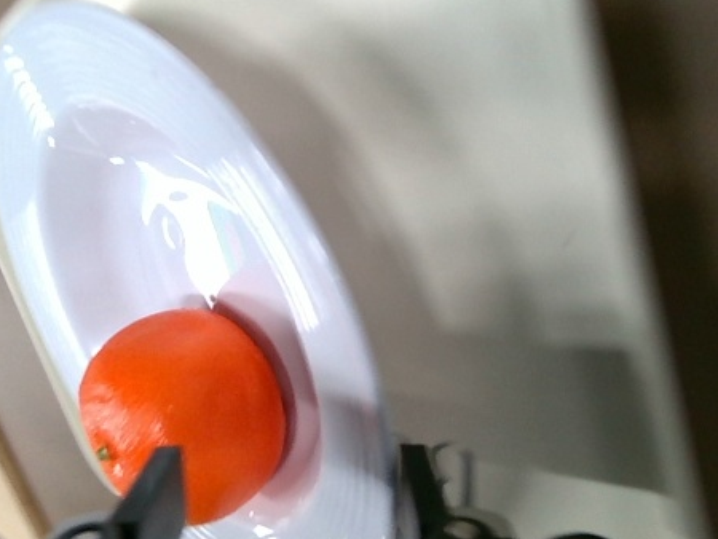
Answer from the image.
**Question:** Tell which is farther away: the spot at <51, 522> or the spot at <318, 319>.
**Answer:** The spot at <51, 522> is the more distant one.

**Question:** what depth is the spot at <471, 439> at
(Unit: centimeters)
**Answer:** 17.9 centimetres or so.

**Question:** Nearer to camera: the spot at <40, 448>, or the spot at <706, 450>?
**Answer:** The spot at <706, 450> is the nearer one.

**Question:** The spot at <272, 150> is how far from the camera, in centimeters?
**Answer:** About 18.5 centimetres from the camera.

